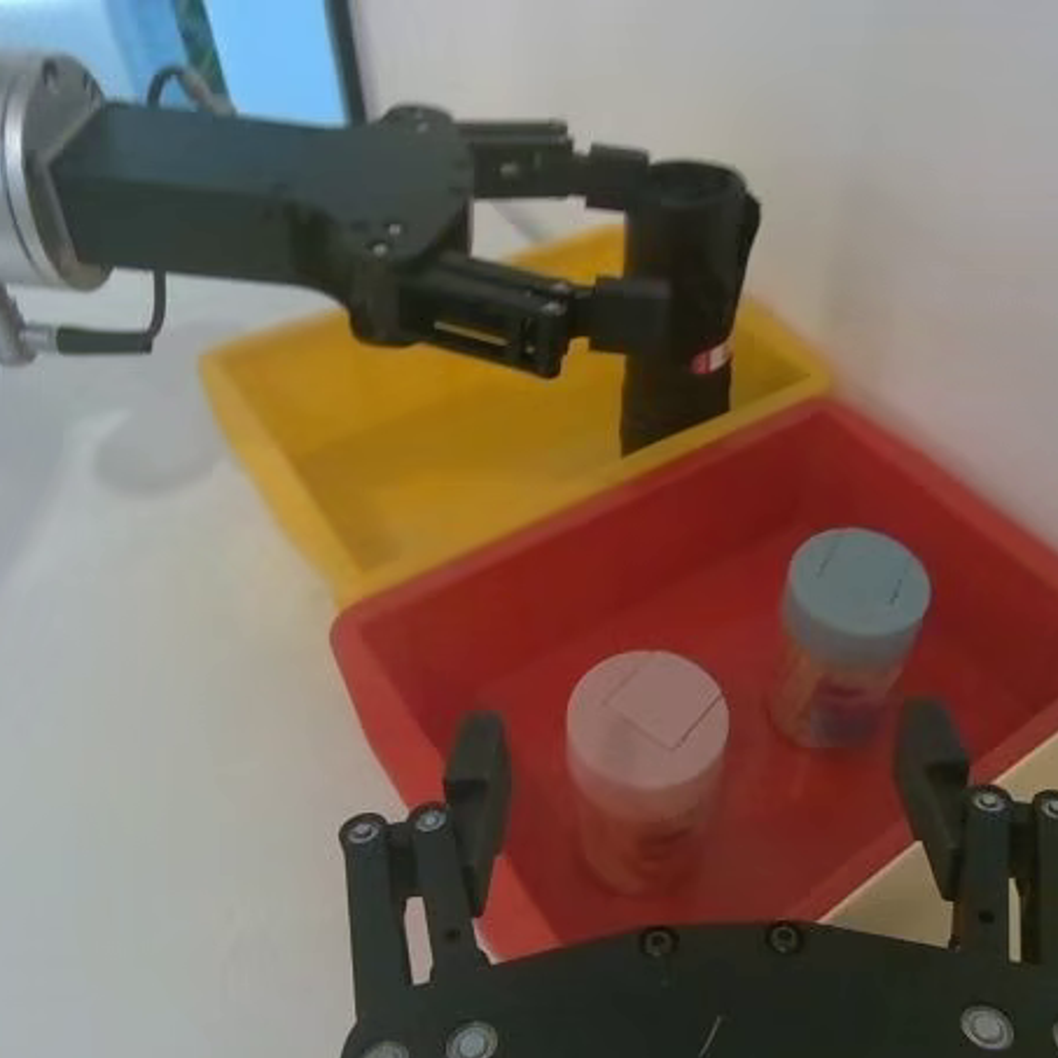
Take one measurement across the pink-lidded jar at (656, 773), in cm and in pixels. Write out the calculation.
Actual span ≈ 4.5 cm
Endpoints: (571, 773), (720, 773)
Span in pixels = 720 - 571 = 149 px
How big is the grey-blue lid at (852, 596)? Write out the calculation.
Actual span ≈ 4.6 cm
Endpoints: (788, 584), (923, 611)
Span in pixels = √((923 - 788)² + (611 - 584)²) = 138 px
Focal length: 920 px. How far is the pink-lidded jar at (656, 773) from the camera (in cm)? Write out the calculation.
Depth = focal length · actual span / span in pixels = 920 · 4.5 / 149 = 27.8 cm
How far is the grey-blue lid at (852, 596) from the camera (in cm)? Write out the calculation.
Depth = focal length · actual span / span in pixels = 920 · 4.6 / 138 = 30.7 cm
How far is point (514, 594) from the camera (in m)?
0.35
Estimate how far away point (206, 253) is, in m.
0.23
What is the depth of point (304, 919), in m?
0.32
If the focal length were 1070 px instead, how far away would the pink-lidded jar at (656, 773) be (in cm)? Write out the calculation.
Depth = focal length · actual span / span in pixels = 1070 · 4.5 / 149 = 32.3 cm
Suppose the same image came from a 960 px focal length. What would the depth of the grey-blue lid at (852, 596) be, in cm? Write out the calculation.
Depth = focal length · actual span / span in pixels = 960 · 4.6 / 138 = 32.0 cm
